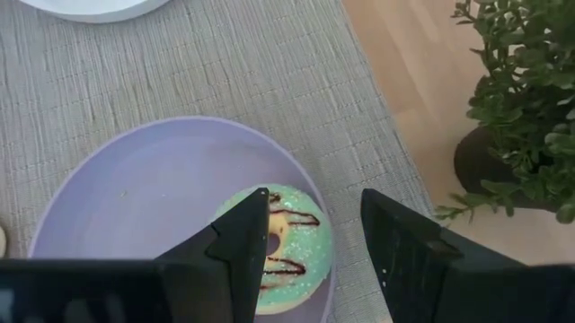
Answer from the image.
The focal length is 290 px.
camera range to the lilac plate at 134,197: 0.219 meters.
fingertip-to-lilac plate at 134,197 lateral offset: Left by 0.126 meters.
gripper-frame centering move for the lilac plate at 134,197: Left by 0.126 meters, down by 0.046 meters.
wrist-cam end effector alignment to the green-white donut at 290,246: Left by 0.008 meters, down by 0.052 meters.
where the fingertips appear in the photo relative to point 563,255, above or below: Above.
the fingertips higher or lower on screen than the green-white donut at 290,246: Higher.
